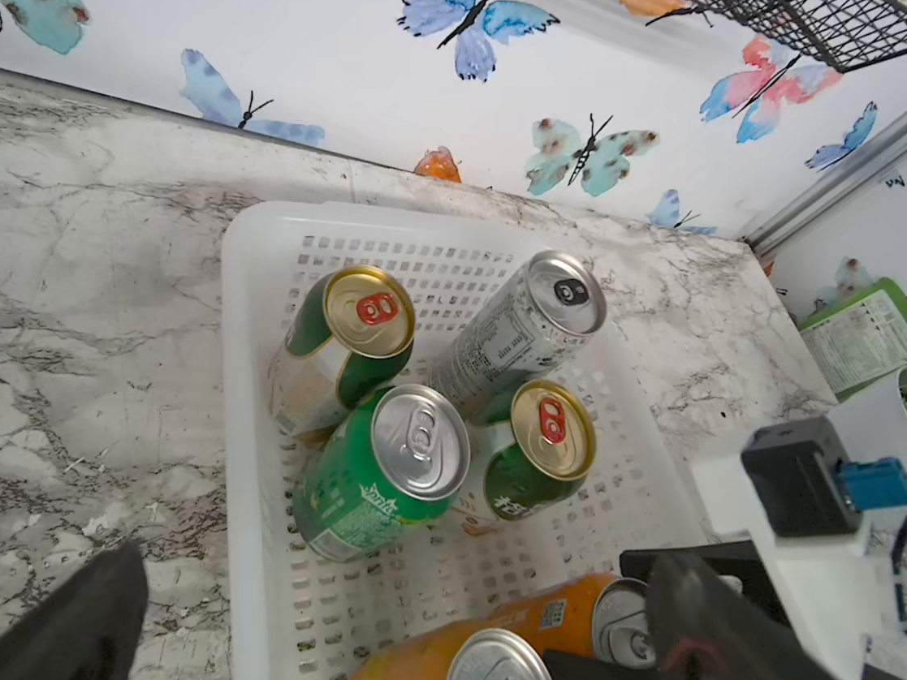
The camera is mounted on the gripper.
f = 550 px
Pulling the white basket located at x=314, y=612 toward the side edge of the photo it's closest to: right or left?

Left

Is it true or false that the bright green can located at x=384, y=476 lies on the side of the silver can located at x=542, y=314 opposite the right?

True

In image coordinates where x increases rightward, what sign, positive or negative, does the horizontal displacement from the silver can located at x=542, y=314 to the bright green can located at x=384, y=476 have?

Negative

